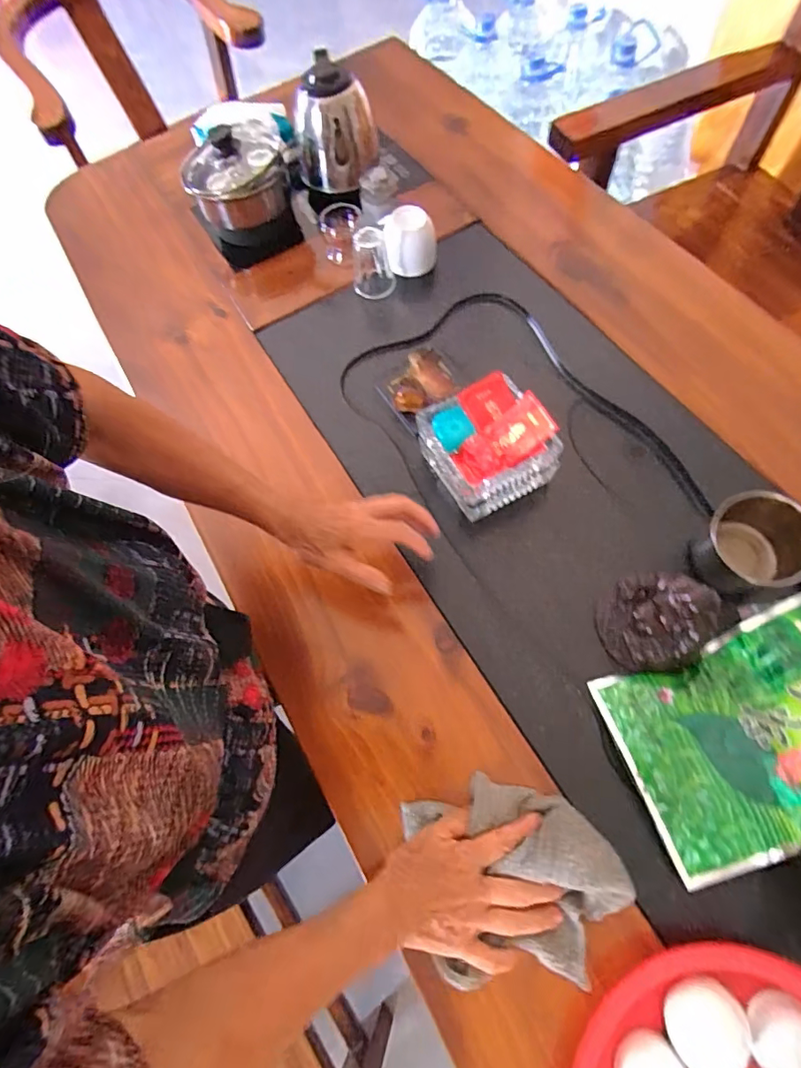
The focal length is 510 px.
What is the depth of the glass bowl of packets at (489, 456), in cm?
58.6
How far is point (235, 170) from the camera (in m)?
0.75
